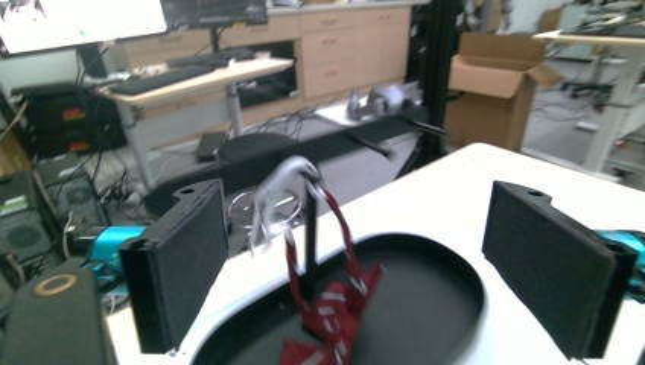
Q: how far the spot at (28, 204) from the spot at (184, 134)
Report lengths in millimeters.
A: 802 millimeters
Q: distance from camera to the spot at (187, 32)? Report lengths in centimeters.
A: 217.1 centimeters
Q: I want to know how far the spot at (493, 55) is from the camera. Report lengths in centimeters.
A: 203.5 centimeters
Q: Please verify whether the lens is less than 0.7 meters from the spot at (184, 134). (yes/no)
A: no
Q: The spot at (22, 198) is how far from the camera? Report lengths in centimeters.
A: 114.8 centimeters
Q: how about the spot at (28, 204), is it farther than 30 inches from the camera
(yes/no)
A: yes
